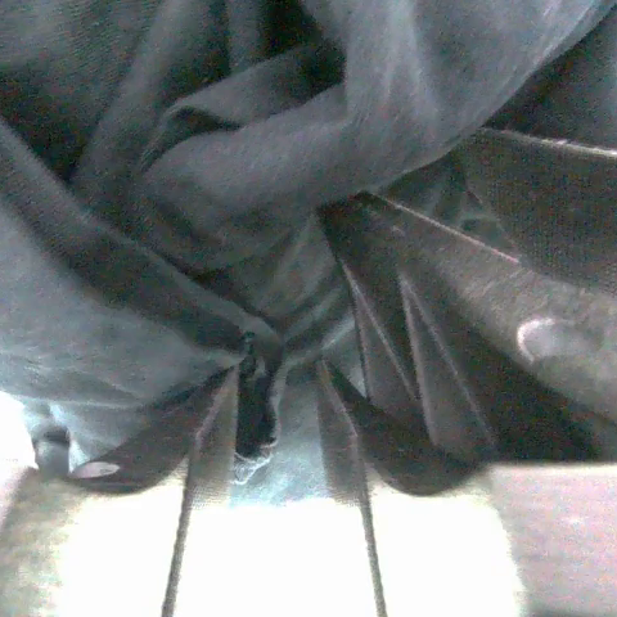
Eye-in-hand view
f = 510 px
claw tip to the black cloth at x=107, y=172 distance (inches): 2.9
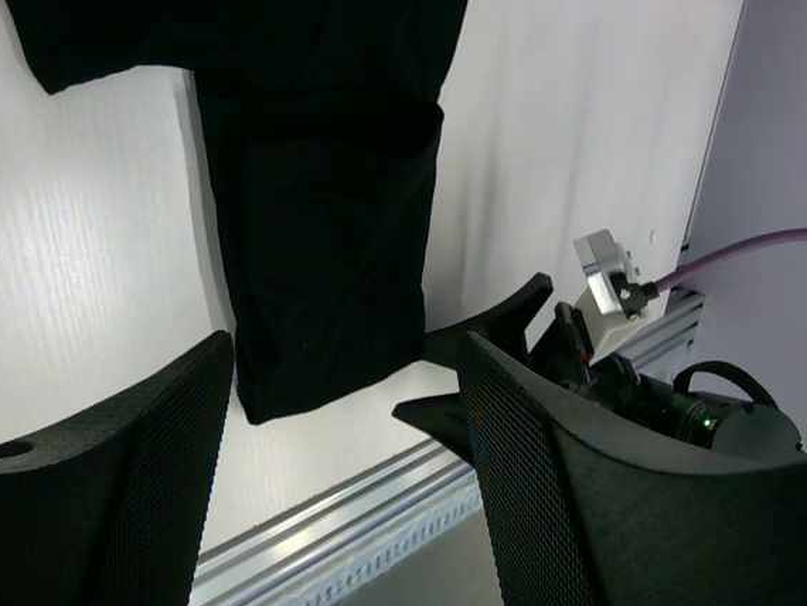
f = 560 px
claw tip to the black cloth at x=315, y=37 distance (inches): 8.0
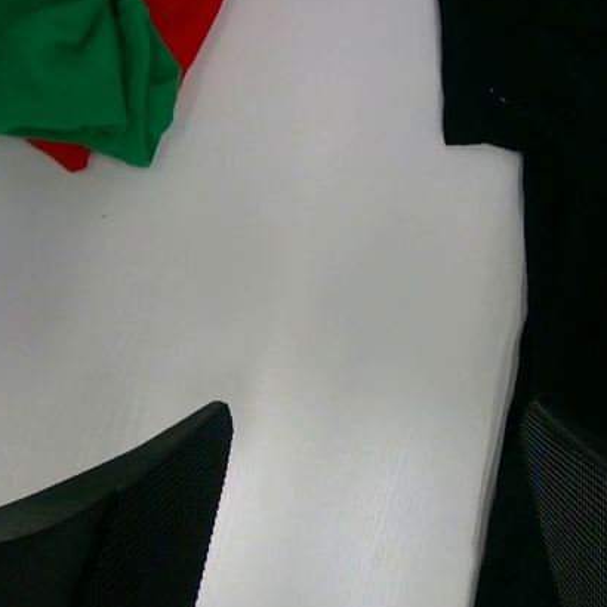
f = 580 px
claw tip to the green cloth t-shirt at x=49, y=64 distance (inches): 10.4
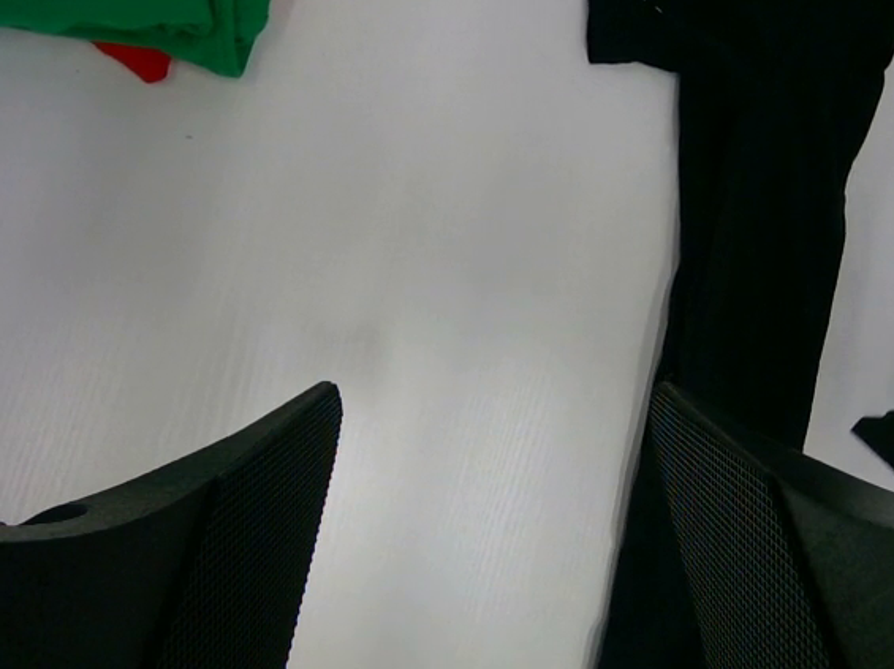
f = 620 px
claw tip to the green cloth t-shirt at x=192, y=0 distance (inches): 9.5
